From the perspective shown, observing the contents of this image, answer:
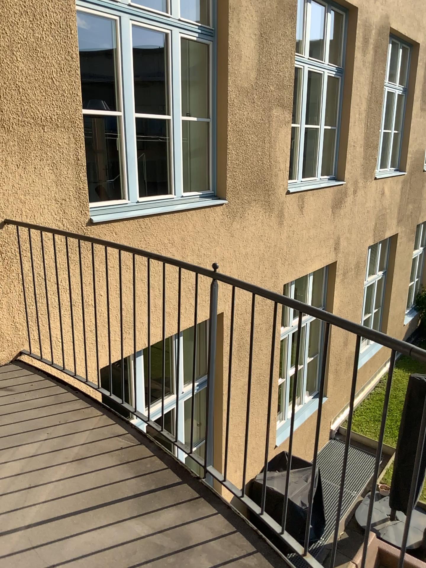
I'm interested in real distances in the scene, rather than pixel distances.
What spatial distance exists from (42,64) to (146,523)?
2916mm

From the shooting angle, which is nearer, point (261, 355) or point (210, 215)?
point (261, 355)

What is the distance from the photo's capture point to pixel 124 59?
12.9ft

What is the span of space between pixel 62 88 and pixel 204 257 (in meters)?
2.10

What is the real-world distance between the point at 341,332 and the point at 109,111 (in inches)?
128

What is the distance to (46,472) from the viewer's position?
2.29m

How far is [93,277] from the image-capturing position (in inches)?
152

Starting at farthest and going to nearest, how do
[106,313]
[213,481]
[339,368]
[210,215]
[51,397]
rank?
[210,215], [106,313], [51,397], [213,481], [339,368]

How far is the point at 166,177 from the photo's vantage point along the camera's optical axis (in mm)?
4555

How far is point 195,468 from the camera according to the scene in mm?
2285

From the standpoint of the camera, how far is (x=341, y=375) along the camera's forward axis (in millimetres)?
1504

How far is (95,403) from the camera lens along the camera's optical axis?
9.42ft

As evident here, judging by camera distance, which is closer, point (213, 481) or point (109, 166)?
point (213, 481)

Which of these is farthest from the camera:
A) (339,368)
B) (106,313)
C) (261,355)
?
(106,313)

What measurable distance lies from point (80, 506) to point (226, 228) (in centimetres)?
329

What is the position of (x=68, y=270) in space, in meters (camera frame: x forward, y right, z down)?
(3.69, -1.13, -0.09)

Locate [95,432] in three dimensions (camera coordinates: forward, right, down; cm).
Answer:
(260, -65, 83)

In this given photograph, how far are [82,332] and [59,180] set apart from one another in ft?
4.10

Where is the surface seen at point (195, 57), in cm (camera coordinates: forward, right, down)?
(463, -18, -221)

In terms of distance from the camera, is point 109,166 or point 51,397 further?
point 109,166

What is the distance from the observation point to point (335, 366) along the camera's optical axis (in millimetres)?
1518

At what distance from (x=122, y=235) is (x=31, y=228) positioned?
2.96ft

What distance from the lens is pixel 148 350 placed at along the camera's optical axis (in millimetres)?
2391
